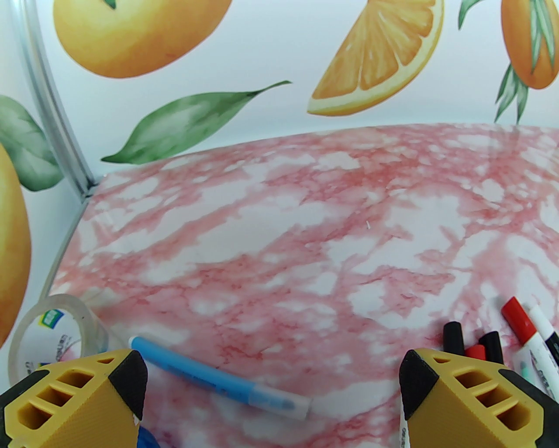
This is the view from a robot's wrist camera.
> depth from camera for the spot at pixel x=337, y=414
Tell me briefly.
Roughly 144 millimetres from the viewpoint.
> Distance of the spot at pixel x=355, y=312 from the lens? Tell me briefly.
I'd say 194 millimetres.
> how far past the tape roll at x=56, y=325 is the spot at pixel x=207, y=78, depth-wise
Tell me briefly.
It's 181 millimetres deeper.
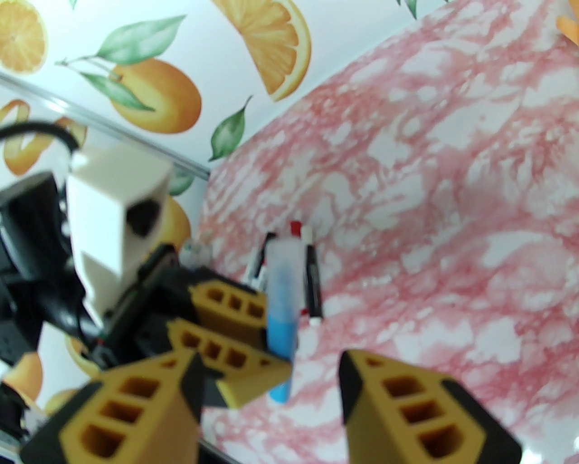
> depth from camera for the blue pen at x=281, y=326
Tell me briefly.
Roughly 129 millimetres from the viewpoint.
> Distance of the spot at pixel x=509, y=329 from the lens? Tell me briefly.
I'd say 176 millimetres.
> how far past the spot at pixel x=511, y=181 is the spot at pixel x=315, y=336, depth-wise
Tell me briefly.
It's 137 millimetres deeper.
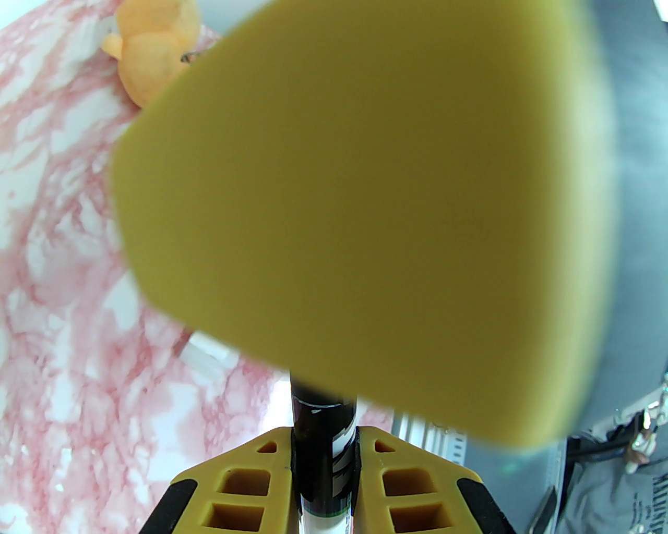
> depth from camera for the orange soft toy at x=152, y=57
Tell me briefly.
Roughly 268 millimetres from the viewpoint.
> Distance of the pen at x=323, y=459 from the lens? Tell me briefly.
I'd say 72 millimetres.
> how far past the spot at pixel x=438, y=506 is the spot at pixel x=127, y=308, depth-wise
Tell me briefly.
It's 183 millimetres deeper.
